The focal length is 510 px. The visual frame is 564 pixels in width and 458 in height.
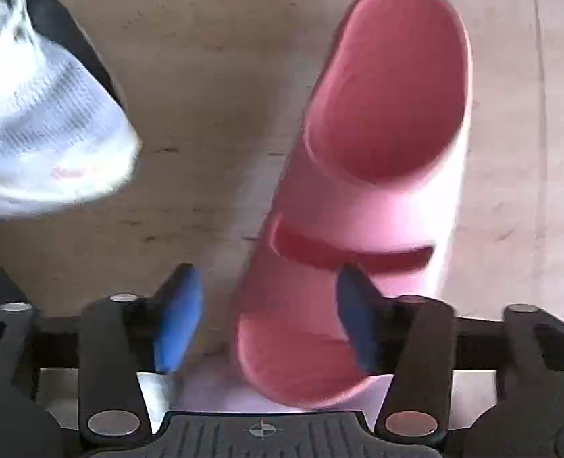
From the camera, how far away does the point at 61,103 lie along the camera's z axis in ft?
0.666

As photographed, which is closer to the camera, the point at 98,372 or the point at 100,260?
the point at 98,372

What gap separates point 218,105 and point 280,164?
53 mm

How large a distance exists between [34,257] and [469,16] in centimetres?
33.8

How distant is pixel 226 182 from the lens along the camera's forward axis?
305 mm

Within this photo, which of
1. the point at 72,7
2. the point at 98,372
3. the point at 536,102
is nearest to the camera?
the point at 98,372

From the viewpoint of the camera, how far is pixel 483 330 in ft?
0.289

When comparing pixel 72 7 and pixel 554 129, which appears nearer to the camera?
pixel 72 7

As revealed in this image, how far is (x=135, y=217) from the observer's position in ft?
0.983

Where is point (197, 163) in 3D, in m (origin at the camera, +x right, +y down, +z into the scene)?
(-0.051, -0.039, 0.301)

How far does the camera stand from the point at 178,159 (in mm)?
299

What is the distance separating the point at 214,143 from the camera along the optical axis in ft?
0.989

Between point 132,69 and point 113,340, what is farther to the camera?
point 132,69

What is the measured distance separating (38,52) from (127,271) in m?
0.147

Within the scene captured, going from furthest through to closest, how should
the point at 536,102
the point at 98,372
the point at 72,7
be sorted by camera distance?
the point at 536,102 > the point at 72,7 > the point at 98,372

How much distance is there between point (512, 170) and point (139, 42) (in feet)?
0.885

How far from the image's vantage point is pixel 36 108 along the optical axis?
0.194m

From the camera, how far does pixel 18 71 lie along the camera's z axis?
7.53 inches

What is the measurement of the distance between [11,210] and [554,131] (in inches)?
14.09

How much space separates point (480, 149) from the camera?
32.8cm

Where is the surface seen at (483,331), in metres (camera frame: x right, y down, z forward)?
(0.038, 0.020, 0.088)

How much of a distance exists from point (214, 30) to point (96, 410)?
0.887 feet

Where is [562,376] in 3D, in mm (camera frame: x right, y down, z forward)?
(46, 26, 71)
